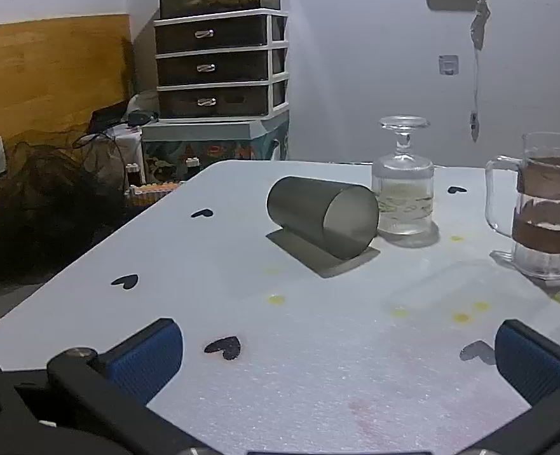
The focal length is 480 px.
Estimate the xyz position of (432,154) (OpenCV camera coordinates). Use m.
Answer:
(0.440, -0.211, 1.314)

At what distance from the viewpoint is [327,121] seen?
4.509 feet

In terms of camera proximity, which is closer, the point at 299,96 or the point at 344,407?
the point at 344,407

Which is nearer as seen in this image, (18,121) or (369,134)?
(18,121)

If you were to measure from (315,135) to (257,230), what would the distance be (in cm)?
90.3

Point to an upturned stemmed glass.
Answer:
[403, 187]

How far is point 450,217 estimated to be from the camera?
21.67 inches

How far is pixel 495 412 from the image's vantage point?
261 millimetres

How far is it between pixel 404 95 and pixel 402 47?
14.0 cm

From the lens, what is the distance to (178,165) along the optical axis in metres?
1.217

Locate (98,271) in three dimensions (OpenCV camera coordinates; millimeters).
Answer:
(-195, 47, 482)

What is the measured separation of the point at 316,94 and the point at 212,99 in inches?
12.72

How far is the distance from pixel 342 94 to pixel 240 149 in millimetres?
378

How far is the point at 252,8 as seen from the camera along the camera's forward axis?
1116mm

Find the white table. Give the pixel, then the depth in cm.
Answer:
(327,359), 33.2 cm

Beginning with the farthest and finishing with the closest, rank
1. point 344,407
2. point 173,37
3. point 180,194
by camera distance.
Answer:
point 173,37 > point 180,194 > point 344,407

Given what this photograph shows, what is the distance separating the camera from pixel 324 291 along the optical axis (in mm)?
420

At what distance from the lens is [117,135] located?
1.224 m

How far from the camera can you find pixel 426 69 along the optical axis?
122.7 cm

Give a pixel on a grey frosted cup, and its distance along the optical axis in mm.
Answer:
(323,216), 442 mm
